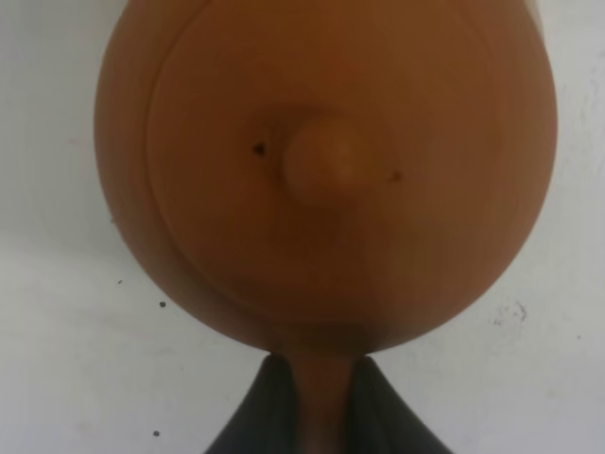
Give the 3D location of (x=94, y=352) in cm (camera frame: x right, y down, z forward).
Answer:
(-7.7, 4.7, 21.6)

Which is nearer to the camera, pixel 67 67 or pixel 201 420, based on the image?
pixel 67 67

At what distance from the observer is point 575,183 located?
17.6 cm

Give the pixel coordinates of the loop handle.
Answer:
[321,370]

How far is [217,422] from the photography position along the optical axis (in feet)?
0.753

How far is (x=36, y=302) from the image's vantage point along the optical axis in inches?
8.09

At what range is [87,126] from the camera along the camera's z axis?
174mm

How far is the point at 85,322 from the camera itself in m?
0.209

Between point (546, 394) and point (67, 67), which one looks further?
point (546, 394)

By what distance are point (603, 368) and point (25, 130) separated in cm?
20.9

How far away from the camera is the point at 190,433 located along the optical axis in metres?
0.233

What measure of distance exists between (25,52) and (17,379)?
0.415ft

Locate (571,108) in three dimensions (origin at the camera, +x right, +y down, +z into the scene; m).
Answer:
(0.078, -0.034, 0.167)

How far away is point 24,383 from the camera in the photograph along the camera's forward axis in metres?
0.223

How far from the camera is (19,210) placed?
0.188 metres

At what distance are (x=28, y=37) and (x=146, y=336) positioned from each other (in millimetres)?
107

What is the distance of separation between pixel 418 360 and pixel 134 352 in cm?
10.5

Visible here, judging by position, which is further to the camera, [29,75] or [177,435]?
[177,435]

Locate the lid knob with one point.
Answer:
[330,161]
